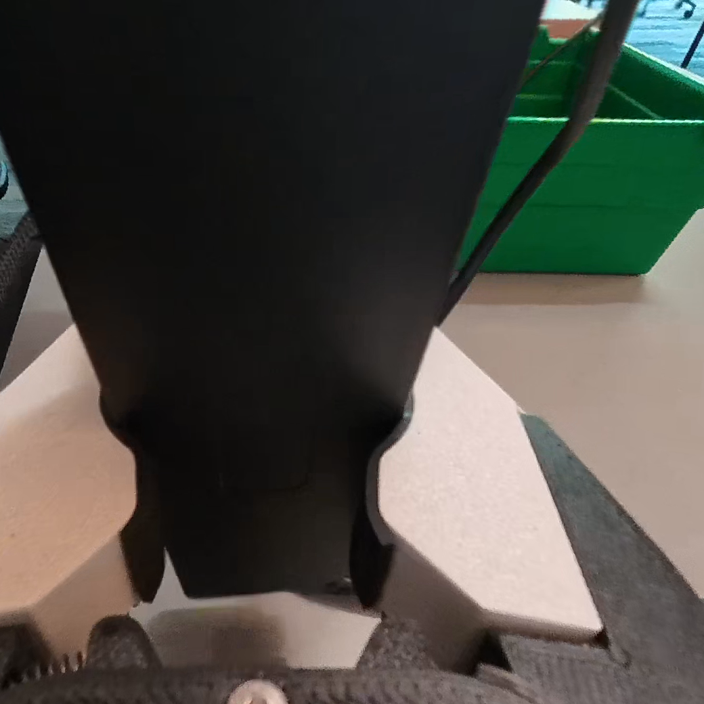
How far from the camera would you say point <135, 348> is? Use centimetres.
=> roughly 6.9 cm
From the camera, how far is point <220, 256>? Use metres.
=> roughly 0.061 m
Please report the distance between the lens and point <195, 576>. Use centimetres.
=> roughly 11.1 cm
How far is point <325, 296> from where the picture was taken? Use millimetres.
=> roughly 68 mm
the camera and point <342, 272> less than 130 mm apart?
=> yes
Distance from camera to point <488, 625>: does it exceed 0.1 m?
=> no
